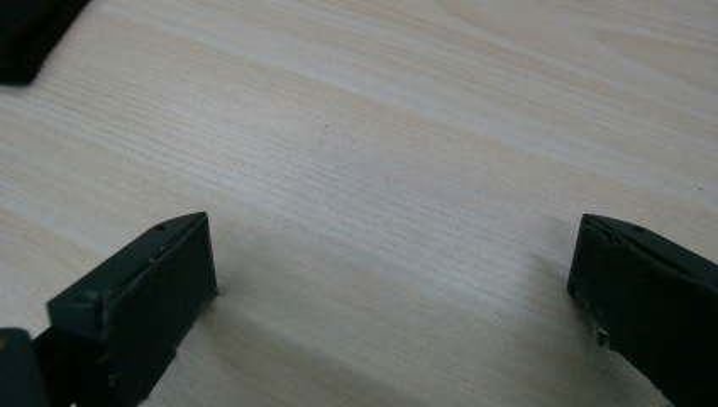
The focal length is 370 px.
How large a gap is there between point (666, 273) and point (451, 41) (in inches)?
4.37

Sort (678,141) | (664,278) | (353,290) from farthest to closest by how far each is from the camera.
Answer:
(678,141), (353,290), (664,278)

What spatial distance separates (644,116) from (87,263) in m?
0.183

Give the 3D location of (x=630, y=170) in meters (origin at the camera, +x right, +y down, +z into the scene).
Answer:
(0.088, -0.010, 0.117)

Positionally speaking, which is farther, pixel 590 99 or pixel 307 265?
pixel 590 99

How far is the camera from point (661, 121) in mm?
126

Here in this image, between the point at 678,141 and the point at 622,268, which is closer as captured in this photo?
the point at 622,268

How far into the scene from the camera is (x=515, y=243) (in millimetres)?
106

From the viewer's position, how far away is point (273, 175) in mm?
116

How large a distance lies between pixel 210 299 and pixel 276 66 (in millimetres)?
86

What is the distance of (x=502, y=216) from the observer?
110 mm

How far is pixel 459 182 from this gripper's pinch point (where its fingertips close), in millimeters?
26

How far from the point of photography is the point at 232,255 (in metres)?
0.104

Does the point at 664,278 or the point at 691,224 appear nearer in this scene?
the point at 664,278

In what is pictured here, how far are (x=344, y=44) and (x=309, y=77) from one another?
0.021 meters

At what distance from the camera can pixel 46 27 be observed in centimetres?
14.4

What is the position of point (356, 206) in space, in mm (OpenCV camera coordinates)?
(-1, 1, 111)

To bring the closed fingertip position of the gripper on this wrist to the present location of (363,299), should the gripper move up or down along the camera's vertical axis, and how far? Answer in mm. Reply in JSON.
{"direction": "down", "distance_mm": 19}

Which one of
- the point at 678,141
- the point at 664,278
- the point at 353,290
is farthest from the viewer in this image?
the point at 678,141

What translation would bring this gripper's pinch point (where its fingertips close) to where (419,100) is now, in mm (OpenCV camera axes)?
(12, -42, 17)

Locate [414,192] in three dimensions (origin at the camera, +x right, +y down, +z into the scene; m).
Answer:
(0.017, -0.003, 0.113)

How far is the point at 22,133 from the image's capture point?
0.402 ft

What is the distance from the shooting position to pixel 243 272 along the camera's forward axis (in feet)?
0.335

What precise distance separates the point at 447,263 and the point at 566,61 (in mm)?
95

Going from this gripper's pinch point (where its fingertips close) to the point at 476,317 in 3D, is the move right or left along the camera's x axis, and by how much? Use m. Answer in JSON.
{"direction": "right", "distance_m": 0.022}

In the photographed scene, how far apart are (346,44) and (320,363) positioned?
0.112 meters

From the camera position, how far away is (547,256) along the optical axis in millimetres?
104
